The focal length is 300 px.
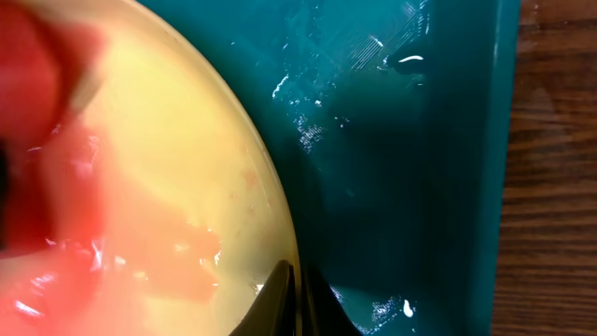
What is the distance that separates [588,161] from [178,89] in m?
0.121

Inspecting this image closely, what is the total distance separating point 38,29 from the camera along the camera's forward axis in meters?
0.101

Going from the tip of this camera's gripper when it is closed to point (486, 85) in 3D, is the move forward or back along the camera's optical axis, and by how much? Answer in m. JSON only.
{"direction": "back", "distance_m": 0.020}

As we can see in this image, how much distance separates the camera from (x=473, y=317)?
0.279 feet

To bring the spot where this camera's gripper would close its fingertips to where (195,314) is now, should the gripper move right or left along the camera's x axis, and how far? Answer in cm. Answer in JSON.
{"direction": "left", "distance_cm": 3.8}

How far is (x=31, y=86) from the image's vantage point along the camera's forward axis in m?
0.106

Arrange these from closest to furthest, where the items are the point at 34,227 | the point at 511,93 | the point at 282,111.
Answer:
the point at 511,93 → the point at 282,111 → the point at 34,227

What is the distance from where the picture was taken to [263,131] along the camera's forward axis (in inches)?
3.79

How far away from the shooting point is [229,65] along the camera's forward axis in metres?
0.095

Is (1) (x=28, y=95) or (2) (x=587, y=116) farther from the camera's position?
(1) (x=28, y=95)

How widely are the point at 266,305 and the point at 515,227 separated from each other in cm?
7.4

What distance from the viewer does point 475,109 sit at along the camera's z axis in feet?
0.252

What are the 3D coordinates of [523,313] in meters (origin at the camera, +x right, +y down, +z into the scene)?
(0.068, 0.044, 0.090)

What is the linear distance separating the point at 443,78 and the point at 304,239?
0.205ft

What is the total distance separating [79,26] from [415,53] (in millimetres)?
109

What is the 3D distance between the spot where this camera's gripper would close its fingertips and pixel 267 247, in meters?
0.014

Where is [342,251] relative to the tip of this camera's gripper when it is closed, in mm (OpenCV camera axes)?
(15, -8, 2)

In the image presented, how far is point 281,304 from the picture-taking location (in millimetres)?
66

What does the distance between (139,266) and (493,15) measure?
0.455 feet

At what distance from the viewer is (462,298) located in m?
0.086

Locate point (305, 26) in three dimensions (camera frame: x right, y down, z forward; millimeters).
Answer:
(3, -41, 88)

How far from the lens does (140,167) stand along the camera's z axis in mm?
108

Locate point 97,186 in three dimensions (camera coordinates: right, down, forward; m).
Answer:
(-0.075, 0.007, 0.113)

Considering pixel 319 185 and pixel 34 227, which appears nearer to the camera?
pixel 319 185

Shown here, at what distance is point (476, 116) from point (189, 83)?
0.085m

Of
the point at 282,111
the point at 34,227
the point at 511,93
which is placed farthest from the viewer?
the point at 34,227
